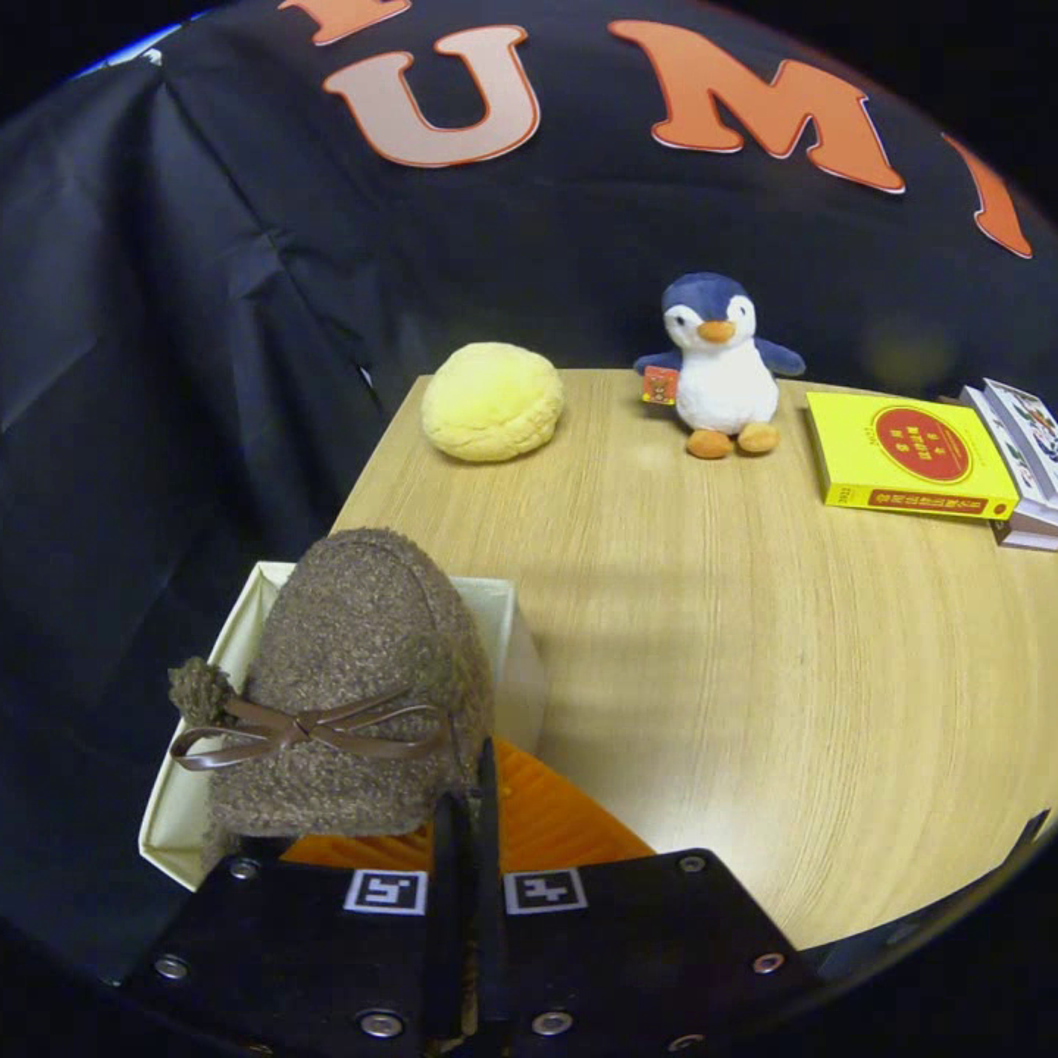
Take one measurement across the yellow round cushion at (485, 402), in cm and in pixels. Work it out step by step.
Real span ≈ 15.6 cm
Opposite edges: (422, 402), (563, 402)
Span in the image = 563 − 422 = 141 px
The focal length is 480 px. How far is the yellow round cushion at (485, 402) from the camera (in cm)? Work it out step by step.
Depth = focal length × real span ÷ span in the image = 480 × 15.6 ÷ 141 = 53.1 cm
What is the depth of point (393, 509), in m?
0.55
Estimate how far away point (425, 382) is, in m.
0.71
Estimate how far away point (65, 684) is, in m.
0.51
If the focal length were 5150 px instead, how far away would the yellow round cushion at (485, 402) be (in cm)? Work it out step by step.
Depth = focal length × real span ÷ span in the image = 5150 × 15.6 ÷ 141 = 569.8 cm
